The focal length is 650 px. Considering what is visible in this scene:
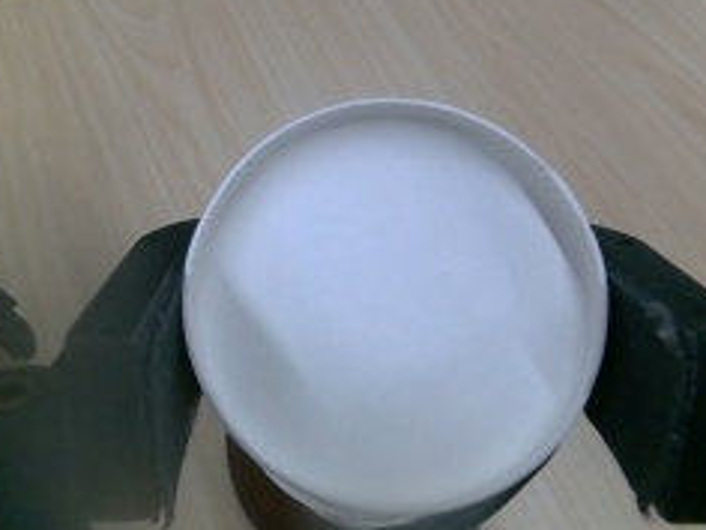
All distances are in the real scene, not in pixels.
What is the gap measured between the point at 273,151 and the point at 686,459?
0.061 metres

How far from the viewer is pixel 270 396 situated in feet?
0.260

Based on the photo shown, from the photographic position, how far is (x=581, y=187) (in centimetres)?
32.4

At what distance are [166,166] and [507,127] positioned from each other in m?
0.178

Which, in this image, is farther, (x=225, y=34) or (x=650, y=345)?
(x=225, y=34)

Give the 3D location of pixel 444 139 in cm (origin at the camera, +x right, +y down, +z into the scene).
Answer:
(1.2, -1.7, 8.7)

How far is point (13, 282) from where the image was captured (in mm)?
304

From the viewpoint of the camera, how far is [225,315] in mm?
82

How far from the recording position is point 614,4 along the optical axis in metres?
0.373

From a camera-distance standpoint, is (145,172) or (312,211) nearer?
(312,211)

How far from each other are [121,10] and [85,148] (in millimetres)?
98

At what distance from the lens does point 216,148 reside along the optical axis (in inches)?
13.17

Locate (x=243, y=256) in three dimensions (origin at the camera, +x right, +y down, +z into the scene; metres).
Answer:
(-0.014, -0.001, 0.083)

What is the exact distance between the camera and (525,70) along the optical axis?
0.354m

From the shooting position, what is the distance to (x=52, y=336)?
29.4 centimetres

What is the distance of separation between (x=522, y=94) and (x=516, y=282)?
28.9 cm

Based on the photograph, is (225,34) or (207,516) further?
(225,34)

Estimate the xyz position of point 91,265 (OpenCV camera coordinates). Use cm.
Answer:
(-12.6, 0.0, 30.8)

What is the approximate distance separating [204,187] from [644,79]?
0.242 meters

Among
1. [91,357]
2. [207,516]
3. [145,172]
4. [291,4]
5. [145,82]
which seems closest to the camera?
[91,357]

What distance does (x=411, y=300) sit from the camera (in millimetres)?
82

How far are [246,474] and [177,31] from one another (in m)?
0.251

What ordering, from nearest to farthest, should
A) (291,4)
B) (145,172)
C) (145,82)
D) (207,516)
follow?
(207,516) < (145,172) < (145,82) < (291,4)
